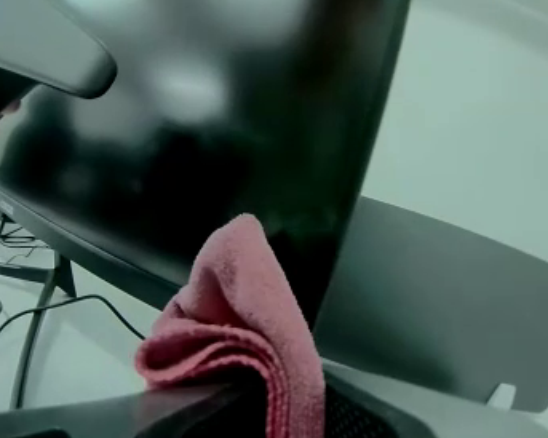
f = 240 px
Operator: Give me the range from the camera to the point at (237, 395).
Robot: 2.8 in
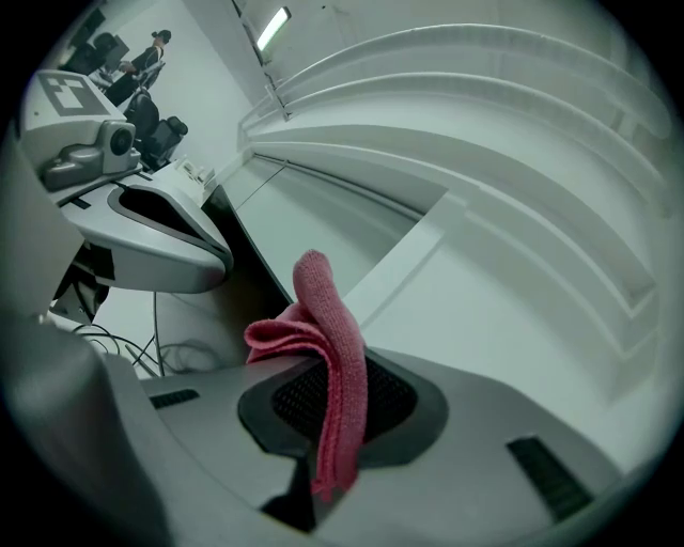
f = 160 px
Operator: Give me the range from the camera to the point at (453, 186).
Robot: 20.4 in
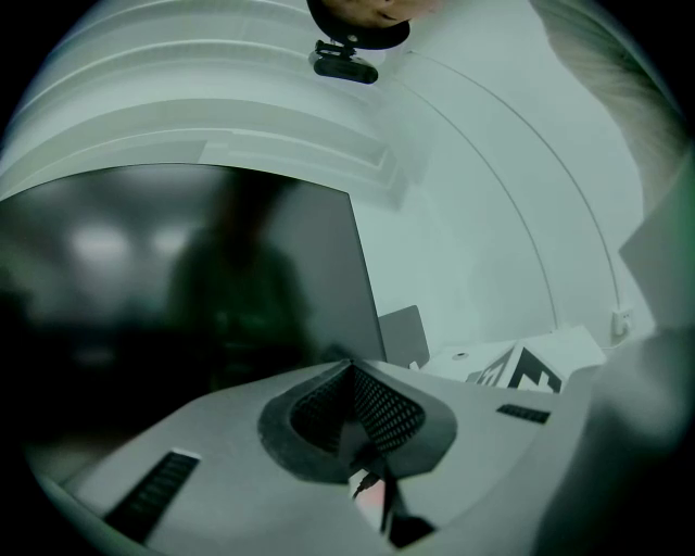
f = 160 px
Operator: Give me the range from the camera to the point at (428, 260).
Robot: 32.6 in
